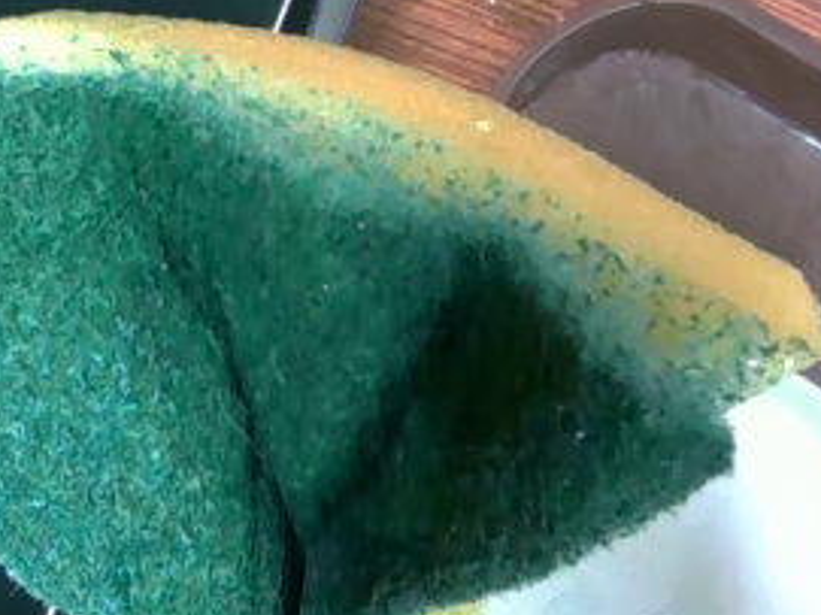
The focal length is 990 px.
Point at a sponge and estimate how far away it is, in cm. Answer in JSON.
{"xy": [295, 316], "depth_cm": 7.6}
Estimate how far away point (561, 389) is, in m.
0.07
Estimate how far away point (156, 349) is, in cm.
7.7
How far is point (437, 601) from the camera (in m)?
0.07
